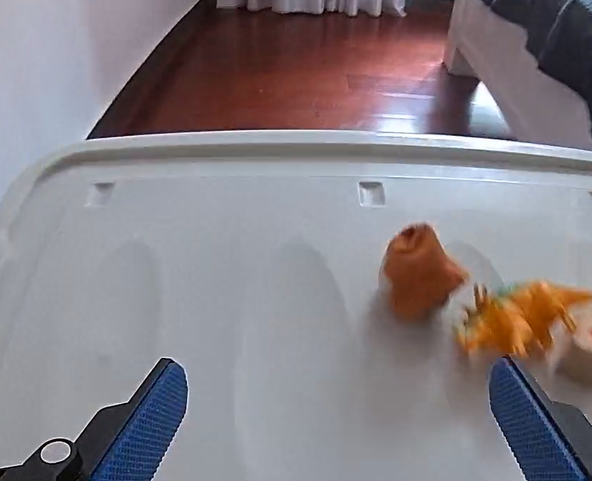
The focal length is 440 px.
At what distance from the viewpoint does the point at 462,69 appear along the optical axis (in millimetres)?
1281

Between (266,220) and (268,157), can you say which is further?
(268,157)

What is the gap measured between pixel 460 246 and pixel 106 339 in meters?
0.251

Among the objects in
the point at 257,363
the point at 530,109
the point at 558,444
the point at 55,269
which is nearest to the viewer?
the point at 558,444

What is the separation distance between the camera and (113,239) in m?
0.310

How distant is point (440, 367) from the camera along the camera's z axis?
0.239 meters

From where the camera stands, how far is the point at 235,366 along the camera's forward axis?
24.3cm

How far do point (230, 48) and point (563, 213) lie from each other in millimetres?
1395

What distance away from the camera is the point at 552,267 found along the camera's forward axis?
287 mm

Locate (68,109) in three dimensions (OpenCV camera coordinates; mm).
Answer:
(-476, -269, 795)

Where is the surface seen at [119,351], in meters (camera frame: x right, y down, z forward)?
(-0.109, 0.066, 0.248)

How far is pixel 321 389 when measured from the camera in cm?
23.3

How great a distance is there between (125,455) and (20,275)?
0.274 metres

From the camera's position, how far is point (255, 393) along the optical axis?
231 millimetres

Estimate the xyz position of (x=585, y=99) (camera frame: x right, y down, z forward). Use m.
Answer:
(0.443, -0.226, 0.549)

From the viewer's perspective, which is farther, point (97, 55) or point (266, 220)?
point (97, 55)

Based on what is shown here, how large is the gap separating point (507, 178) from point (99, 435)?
37.3 cm

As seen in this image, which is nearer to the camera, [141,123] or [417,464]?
[417,464]

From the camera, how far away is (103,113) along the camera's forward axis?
0.965 meters

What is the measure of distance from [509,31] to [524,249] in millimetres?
796

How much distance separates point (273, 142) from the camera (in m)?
0.376

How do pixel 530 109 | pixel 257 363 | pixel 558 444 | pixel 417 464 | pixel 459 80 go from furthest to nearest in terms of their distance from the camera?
pixel 459 80, pixel 530 109, pixel 257 363, pixel 417 464, pixel 558 444

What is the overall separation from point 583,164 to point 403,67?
109.9 centimetres
